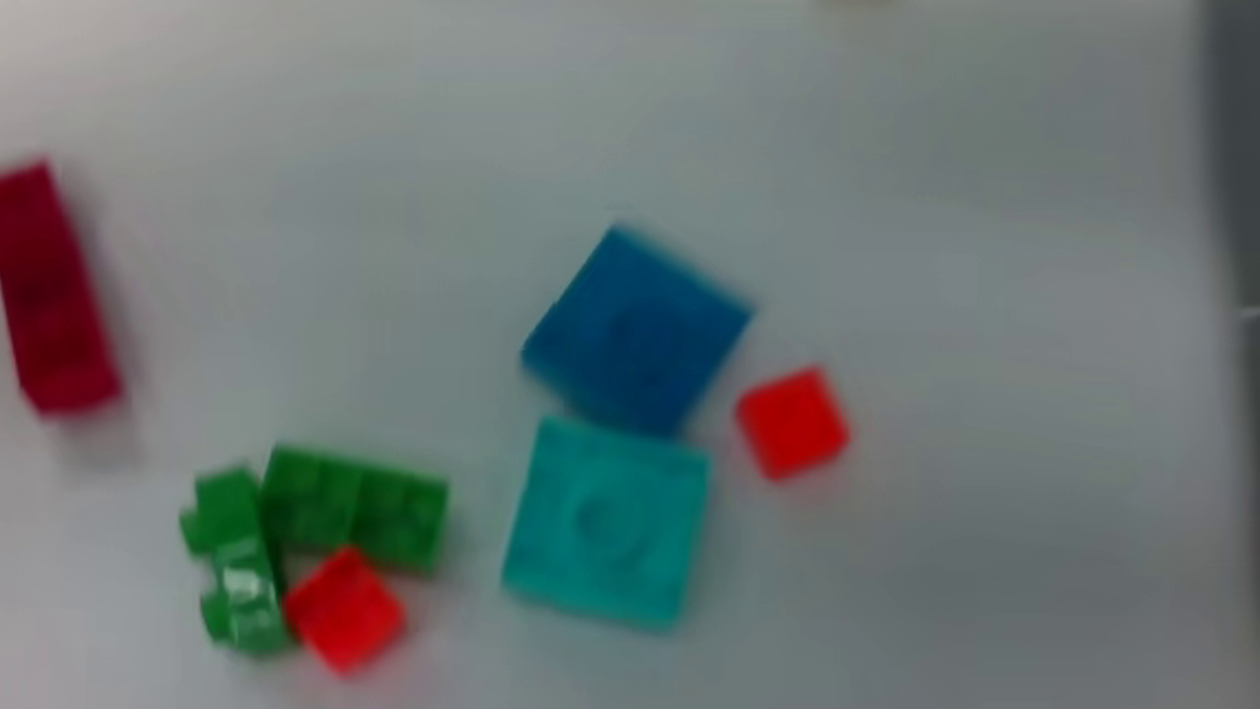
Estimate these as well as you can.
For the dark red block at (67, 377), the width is 15 millimetres.
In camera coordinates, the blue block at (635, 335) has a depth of 247 millimetres.
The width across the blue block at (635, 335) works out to 31 millimetres.
